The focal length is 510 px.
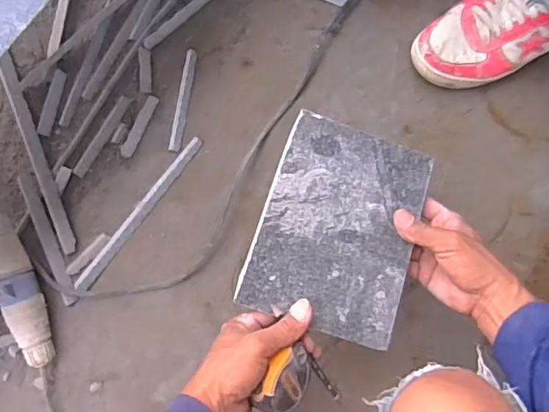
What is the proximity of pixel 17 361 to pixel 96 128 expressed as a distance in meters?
0.33

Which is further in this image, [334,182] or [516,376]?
[334,182]

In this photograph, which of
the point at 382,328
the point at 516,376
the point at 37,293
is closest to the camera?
the point at 516,376

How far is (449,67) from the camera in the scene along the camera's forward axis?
692 millimetres

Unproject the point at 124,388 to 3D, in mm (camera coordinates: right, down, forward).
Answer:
(-204, 246, 696)

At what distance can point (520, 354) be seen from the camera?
47.9 centimetres

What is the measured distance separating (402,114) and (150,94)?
13.95 inches

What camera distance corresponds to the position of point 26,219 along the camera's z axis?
69.8 centimetres

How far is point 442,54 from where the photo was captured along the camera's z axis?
68.4 centimetres

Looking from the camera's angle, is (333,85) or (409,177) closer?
(409,177)

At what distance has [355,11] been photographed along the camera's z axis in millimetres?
737

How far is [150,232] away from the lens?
0.70 meters

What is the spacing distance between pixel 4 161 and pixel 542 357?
688mm

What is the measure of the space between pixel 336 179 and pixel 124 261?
31.8cm

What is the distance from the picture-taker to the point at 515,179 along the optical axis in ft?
2.32

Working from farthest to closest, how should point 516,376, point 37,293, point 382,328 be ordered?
point 37,293 > point 382,328 > point 516,376

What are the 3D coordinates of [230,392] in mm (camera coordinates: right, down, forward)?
(-39, 166, 459)

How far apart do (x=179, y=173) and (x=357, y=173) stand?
265 millimetres

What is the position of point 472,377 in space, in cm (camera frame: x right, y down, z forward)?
(16.4, 14.2, 42.6)

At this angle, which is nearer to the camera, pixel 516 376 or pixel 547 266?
pixel 516 376

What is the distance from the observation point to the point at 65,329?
69.2 cm

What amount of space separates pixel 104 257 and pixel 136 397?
7.71 inches

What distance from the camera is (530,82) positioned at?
28.36 inches
